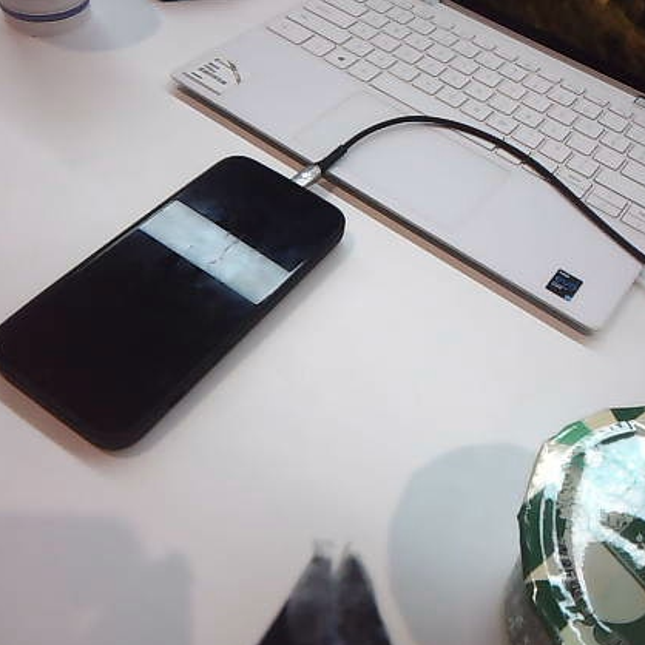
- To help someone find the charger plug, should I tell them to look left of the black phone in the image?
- no
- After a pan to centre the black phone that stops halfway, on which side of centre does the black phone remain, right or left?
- left
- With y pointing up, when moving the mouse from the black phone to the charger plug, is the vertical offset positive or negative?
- positive
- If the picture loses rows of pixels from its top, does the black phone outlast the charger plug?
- yes
